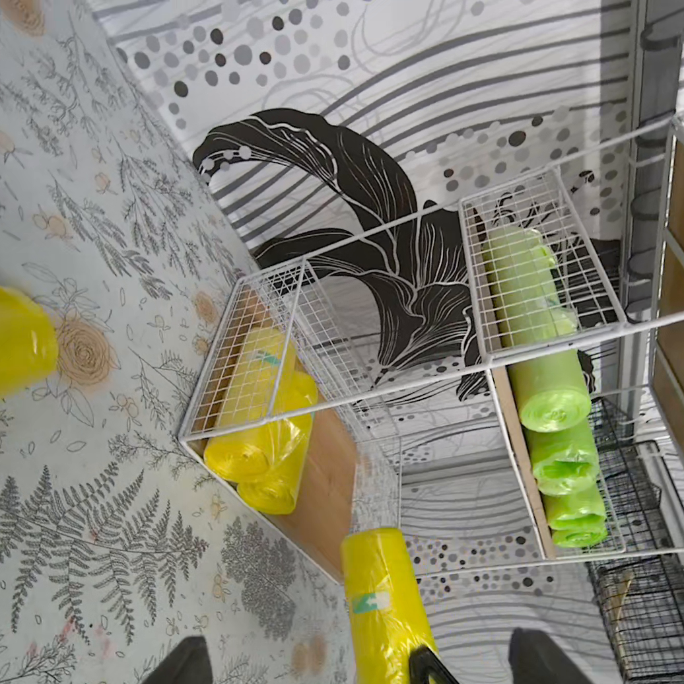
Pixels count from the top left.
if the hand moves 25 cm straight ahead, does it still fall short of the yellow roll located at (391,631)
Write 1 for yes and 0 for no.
0
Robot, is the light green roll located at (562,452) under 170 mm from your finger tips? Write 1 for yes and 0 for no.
0
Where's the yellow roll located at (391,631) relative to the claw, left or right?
right
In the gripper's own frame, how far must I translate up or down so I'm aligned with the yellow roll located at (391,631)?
down by 18.1 cm
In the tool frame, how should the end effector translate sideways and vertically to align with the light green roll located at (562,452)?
right by 15.3 cm, down by 9.5 cm
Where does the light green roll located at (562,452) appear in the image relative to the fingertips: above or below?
above
